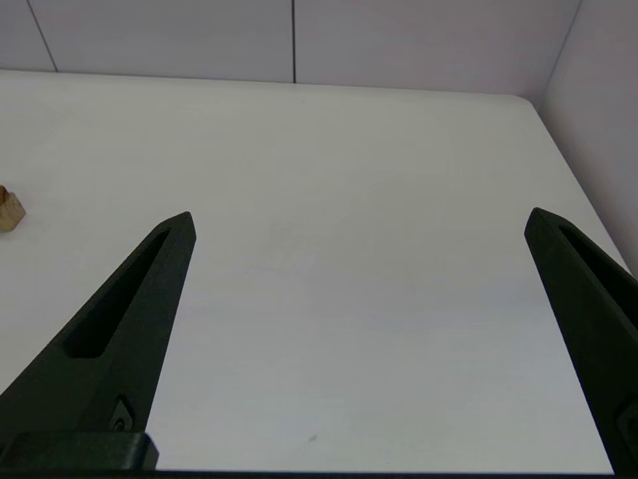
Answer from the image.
1. Could you estimate how far the surface at (102,133) is from the camera? Use a full sentence.
The range from the camera to the surface at (102,133) is 59.2 centimetres.
2. Would you say the surface at (629,79) sits under 30 centimetres away from the camera? Write 1 for yes and 0 for no.
0
3. Identify the one closer to the camera: the surface at (169,129) or the surface at (412,309). Use a full sentence.
Looking at the surface at (169,129) and the surface at (412,309), what sits nearer the lens is the surface at (412,309).
4. Which is closer to the camera if you compare the surface at (252,129) and the surface at (508,96)? Use a full sentence.
Looking at the surface at (252,129) and the surface at (508,96), the camera sits closer to the surface at (252,129).
5. Give me the depth of the surface at (284,459). Use a full sentence.
In camera coordinates, the surface at (284,459) has a depth of 28.5 centimetres.
